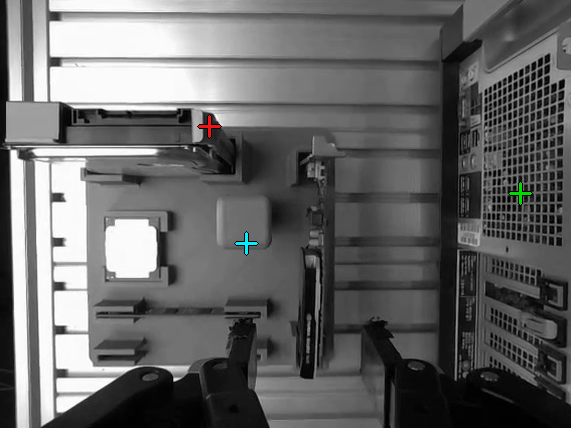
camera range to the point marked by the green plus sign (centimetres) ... 25
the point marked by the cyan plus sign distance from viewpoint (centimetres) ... 21
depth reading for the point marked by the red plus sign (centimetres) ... 20
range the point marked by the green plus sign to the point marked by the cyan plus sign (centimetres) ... 18
